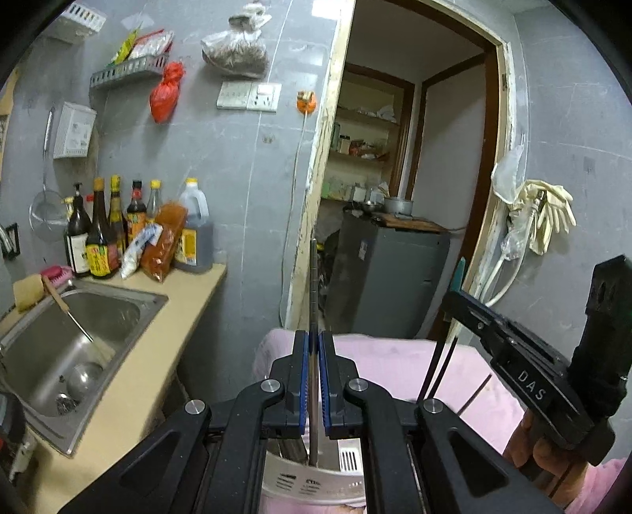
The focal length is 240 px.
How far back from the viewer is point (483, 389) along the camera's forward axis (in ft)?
1.174

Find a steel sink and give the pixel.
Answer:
[67, 348]

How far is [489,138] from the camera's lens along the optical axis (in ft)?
2.229

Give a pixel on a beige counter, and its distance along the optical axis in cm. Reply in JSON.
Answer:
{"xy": [158, 356], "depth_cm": 31.7}

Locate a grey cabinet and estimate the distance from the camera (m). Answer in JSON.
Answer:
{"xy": [387, 277], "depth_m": 1.167}

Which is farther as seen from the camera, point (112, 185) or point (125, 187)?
point (125, 187)

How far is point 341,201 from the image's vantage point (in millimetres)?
1890

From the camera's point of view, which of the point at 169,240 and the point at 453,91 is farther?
the point at 453,91

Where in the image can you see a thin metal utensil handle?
[313, 301]

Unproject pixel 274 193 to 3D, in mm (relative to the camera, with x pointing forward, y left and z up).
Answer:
(634, 104, 224)

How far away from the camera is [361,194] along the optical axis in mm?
1819

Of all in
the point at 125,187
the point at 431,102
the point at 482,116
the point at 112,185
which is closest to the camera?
the point at 112,185

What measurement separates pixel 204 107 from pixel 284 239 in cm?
46.1

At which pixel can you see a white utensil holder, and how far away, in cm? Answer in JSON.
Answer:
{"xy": [312, 480], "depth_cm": 13.7}

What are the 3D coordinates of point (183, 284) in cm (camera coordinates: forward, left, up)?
(53.8, 31.5, -2.3)

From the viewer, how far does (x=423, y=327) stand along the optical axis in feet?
4.348

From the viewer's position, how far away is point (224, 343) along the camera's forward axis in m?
0.803

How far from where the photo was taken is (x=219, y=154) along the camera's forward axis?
569 millimetres

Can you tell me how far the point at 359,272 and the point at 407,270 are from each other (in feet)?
0.816

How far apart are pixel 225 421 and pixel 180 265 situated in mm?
618

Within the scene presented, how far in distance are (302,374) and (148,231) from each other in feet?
2.004

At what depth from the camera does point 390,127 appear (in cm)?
170.0
